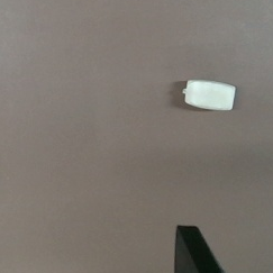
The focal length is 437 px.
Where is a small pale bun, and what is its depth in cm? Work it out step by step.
Pixel: (210, 97)
Edges: (180, 92), (234, 98)
Apparent span = √((234 - 180)² + (98 - 92)²) = 54 px
True span ≈ 7.0 cm
Depth = focal length × true span / apparent span = 437 × 7.0 / 54 = 56.6 cm
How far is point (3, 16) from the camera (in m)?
0.614
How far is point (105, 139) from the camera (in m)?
0.620
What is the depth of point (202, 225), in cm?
62.3
